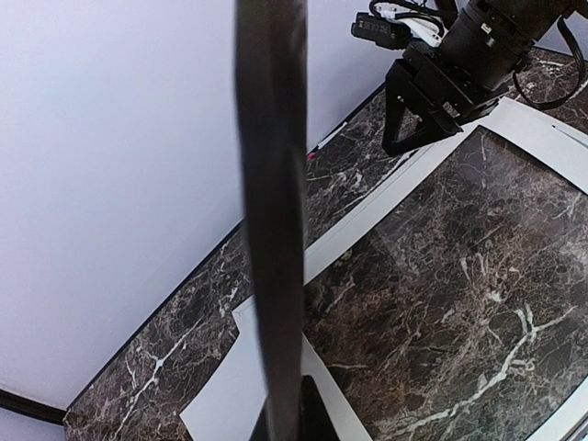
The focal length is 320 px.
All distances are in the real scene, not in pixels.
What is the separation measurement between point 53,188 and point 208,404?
0.337 m

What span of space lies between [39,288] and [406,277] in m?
0.510

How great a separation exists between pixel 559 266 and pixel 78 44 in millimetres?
551

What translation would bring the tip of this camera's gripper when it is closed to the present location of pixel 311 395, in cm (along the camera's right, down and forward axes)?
(0.4, -0.7, -1.6)

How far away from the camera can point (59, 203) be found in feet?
1.141

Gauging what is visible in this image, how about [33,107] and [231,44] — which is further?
[231,44]

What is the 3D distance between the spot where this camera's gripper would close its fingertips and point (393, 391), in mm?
192

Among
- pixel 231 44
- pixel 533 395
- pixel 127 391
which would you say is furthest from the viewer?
pixel 127 391

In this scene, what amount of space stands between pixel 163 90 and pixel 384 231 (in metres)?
0.316

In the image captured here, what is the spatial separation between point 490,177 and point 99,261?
525mm

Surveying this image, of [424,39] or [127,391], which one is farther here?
[127,391]

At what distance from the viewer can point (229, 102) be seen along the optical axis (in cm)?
40.4

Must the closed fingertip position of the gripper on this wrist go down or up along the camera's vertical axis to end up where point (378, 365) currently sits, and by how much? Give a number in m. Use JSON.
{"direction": "down", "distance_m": 0.075}

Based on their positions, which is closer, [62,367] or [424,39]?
[424,39]

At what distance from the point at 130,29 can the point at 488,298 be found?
474 millimetres

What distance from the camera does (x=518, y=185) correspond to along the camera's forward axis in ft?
0.870

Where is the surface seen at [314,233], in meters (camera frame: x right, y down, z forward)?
(0.034, 0.015, 0.381)

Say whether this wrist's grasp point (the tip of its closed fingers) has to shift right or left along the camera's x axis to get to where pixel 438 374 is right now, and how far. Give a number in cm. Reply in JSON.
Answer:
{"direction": "right", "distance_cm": 12.5}

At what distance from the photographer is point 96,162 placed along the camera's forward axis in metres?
0.353

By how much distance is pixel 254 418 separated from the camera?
11.24 inches

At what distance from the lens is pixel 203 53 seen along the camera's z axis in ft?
1.170

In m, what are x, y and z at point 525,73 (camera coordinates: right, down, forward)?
(0.341, -0.211, 0.326)

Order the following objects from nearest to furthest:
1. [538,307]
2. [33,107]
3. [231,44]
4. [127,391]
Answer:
[538,307] → [33,107] → [231,44] → [127,391]

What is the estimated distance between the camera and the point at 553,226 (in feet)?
0.732

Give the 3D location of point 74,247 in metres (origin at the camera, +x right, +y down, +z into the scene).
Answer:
(-0.306, 0.038, 0.385)

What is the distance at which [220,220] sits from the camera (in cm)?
48.2

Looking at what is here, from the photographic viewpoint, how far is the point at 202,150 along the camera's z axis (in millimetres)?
419
